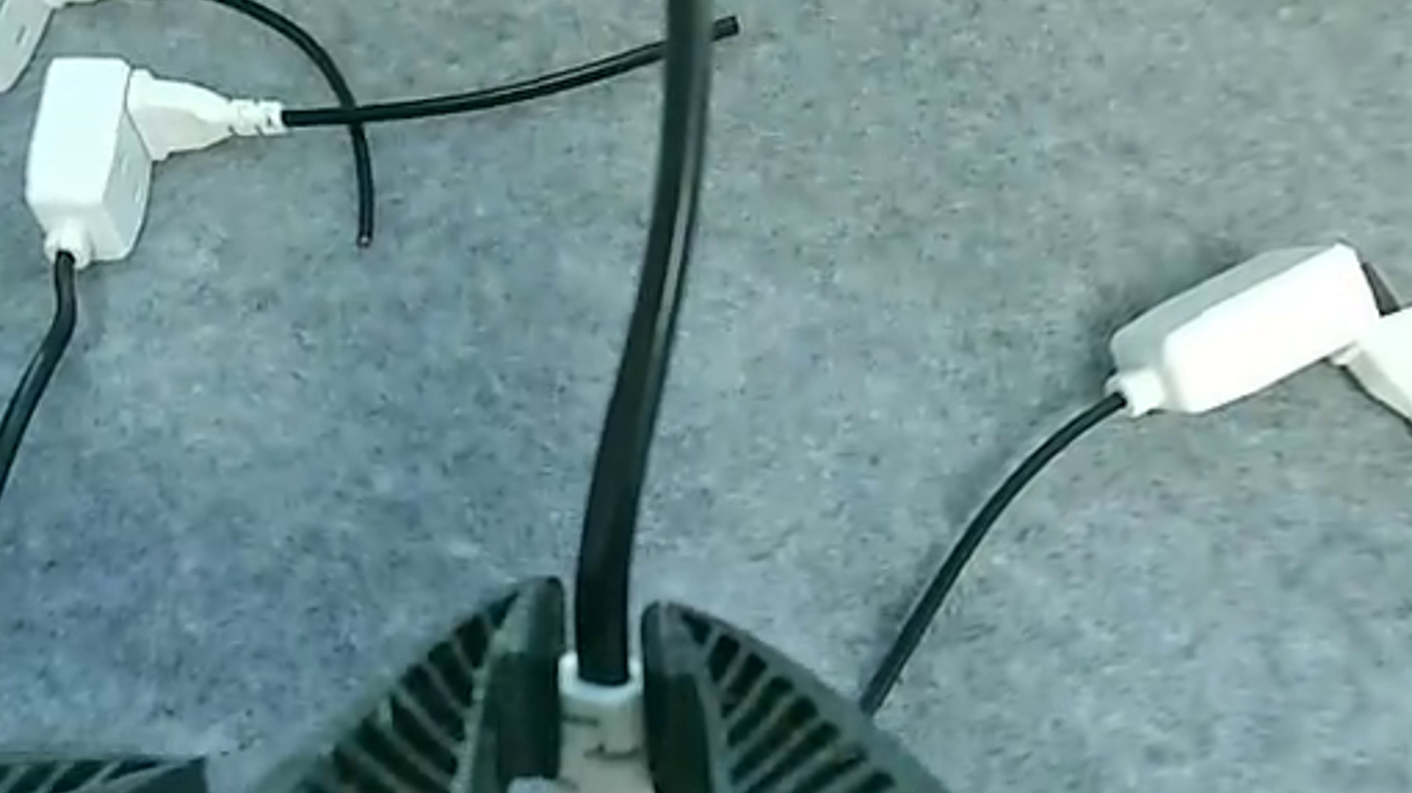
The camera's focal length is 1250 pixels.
**Question:** If you counted objects on each side of the photo's vertical midline, which side's count, left or right, would include the white plug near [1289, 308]?
A. right B. left
**Answer:** A. right

**Question:** Suppose a tracker confused the two and placed the white connector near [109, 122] at the white plug's location. In the image, is its error toward the left or right?
A. right B. left
**Answer:** A. right

**Question:** Is the horizontal gap from the white connector to the left edge bigger than half the image width?
A. no B. yes
**Answer:** A. no

